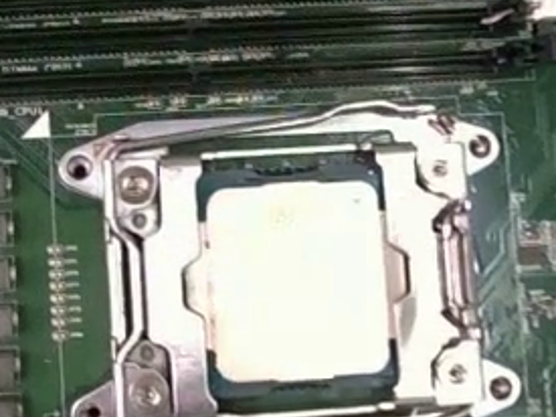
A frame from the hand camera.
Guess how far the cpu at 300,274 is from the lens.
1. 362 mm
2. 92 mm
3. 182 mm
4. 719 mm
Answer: 3
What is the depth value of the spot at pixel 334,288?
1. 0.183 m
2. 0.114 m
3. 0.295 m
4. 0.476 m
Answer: 1
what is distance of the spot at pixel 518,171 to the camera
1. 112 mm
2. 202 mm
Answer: 2
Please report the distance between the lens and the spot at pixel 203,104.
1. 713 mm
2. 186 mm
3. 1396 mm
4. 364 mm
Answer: 2
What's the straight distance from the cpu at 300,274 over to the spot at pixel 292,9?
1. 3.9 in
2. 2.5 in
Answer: 2
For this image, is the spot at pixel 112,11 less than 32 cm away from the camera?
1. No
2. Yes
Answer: 2
